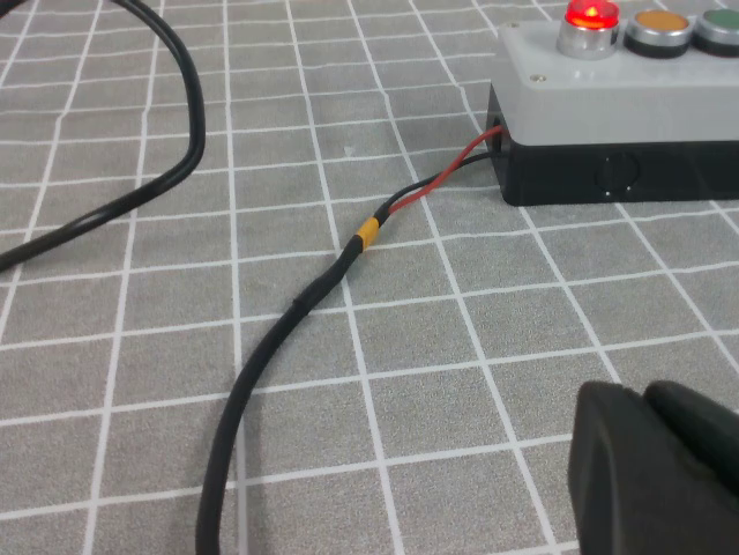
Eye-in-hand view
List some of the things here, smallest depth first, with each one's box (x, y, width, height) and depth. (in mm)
- black cable: [195, 176, 241, 379], 224 mm
- black cable: [0, 0, 206, 273], 335 mm

